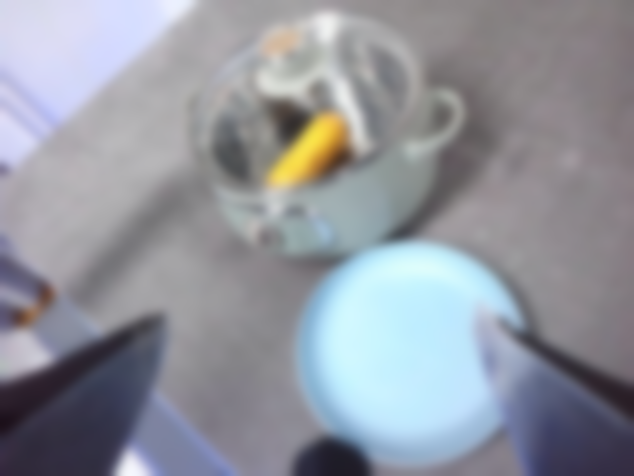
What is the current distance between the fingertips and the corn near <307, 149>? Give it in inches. 13.8
